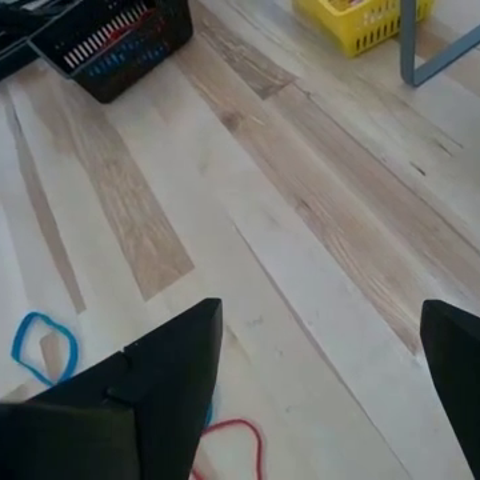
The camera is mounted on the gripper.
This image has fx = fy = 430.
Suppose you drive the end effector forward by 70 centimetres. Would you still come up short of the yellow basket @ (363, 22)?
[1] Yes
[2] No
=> 2
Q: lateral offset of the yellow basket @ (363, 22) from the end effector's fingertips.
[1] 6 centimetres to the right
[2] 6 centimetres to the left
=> 1
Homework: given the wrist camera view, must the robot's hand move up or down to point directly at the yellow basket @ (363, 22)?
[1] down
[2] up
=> 2
